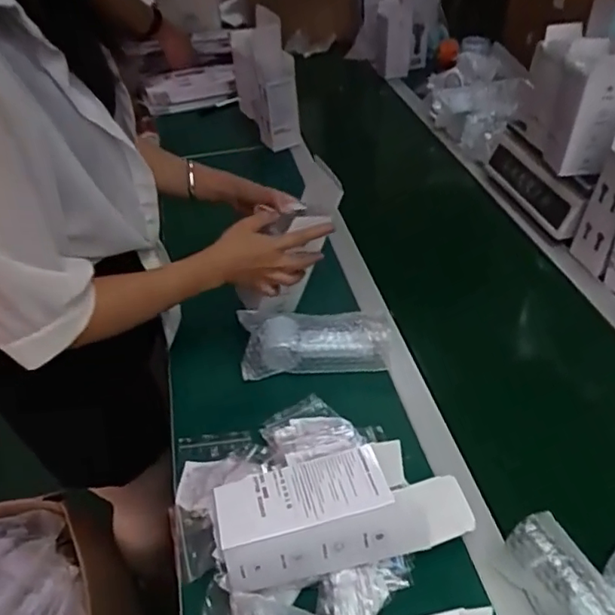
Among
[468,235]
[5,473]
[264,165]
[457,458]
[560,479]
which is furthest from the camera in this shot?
[5,473]

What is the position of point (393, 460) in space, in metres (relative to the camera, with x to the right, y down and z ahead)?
(0.089, 0.159, 0.587)

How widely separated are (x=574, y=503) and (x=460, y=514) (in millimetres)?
622

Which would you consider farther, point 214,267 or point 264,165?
point 264,165

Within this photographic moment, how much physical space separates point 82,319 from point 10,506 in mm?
690

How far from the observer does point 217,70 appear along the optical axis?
1.535 m

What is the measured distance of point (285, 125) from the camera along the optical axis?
1.214 metres

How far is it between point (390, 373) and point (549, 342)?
1.654ft

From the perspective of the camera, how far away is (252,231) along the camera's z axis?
725mm

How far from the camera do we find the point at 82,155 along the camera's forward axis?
1.864 ft

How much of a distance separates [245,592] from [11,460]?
171.1 centimetres

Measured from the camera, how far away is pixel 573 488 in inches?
41.86

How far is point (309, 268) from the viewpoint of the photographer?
2.578 feet

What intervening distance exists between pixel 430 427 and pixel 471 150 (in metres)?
0.686

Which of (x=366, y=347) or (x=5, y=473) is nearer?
(x=366, y=347)

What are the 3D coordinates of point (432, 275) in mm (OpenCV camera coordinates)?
(277, -71, 1254)

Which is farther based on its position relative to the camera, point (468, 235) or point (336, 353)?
point (468, 235)

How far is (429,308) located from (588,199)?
0.442 meters

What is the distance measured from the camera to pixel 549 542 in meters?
0.511

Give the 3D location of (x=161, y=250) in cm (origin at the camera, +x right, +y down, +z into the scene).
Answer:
(-19.5, -7.6, 75.6)

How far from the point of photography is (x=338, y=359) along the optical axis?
0.767m

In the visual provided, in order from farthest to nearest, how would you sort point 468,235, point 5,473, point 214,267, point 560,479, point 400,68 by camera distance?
point 5,473 → point 400,68 → point 468,235 → point 560,479 → point 214,267

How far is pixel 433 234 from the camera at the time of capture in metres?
1.256
